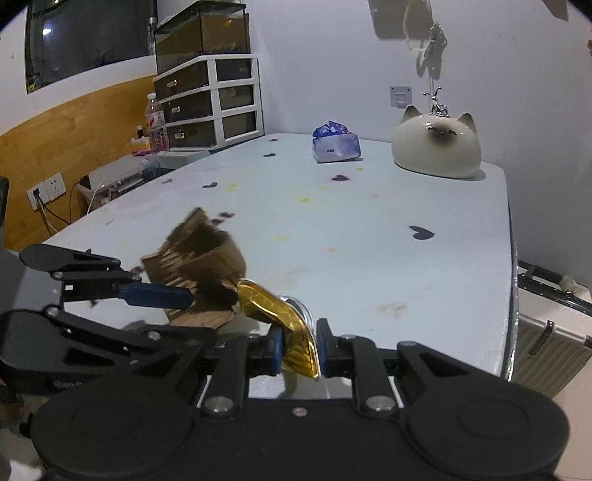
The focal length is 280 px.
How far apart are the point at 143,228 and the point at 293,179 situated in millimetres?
259

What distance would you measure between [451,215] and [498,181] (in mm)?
223

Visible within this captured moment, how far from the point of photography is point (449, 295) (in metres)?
0.207

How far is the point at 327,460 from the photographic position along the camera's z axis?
4.0 centimetres

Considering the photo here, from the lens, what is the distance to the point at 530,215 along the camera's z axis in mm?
490

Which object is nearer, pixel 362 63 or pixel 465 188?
pixel 465 188

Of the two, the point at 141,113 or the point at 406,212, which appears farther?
the point at 141,113

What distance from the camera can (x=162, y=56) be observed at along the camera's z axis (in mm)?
671

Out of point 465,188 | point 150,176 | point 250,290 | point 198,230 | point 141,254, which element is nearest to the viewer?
point 250,290

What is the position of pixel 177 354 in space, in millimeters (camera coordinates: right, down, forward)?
(-41, 32, 80)

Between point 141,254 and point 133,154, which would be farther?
point 133,154

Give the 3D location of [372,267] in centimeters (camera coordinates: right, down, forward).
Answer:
(6.4, 1.0, 24.7)

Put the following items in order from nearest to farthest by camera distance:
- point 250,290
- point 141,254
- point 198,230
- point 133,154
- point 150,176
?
1. point 250,290
2. point 198,230
3. point 141,254
4. point 150,176
5. point 133,154

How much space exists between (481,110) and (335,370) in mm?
652

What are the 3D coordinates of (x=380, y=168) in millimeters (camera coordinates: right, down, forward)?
(142, -163, 474)

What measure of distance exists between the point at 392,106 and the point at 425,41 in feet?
0.652

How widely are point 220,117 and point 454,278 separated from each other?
747 mm

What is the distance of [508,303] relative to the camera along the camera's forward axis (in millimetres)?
188

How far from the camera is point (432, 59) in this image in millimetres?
461

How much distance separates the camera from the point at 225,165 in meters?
0.571

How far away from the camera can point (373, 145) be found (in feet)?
2.035

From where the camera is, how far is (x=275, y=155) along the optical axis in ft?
1.949

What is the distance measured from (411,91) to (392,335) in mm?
611
